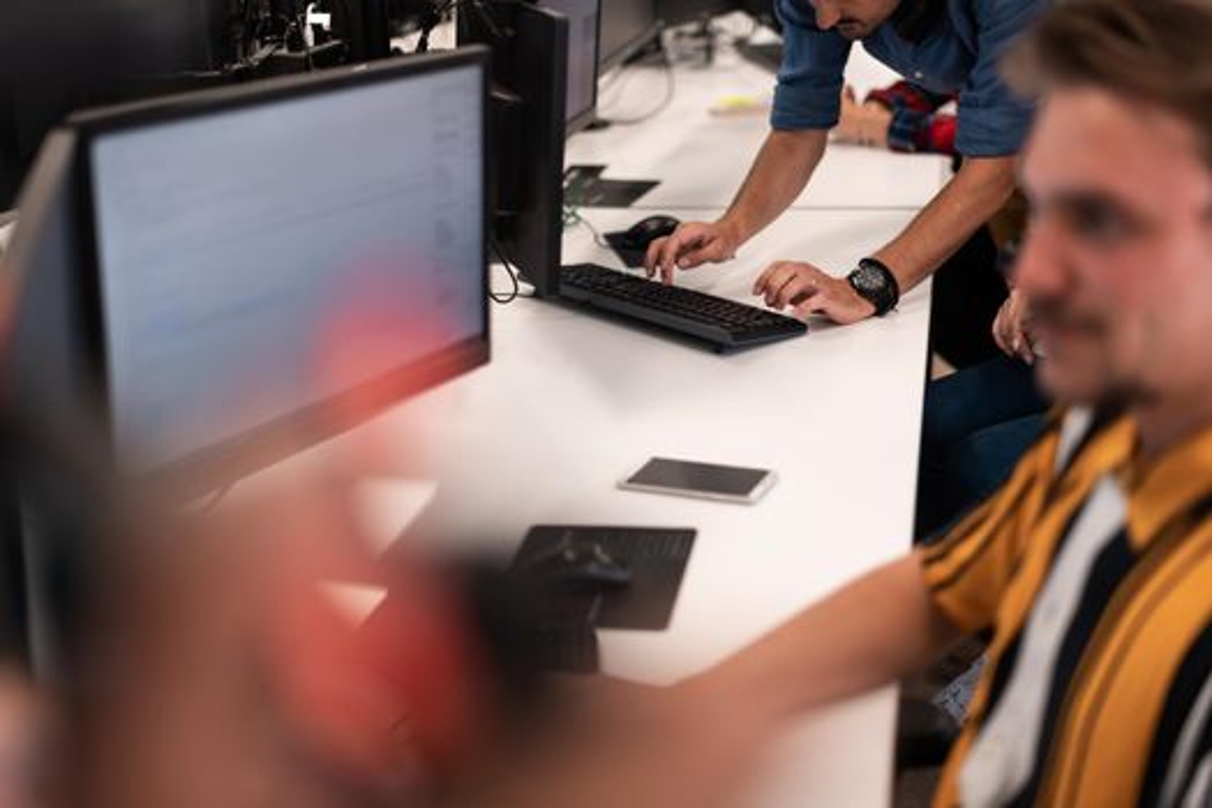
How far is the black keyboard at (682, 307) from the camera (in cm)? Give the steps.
Edge pixels: (560, 269), (804, 334)
True span ≈ 31.2 cm
Span in the image = √((804 − 560)² + (334 − 269)²) = 253 px
Focal length ≈ 1620 px
Depth = focal length × true span / span in the image = 1620 × 31.2 / 253 = 199.8 cm
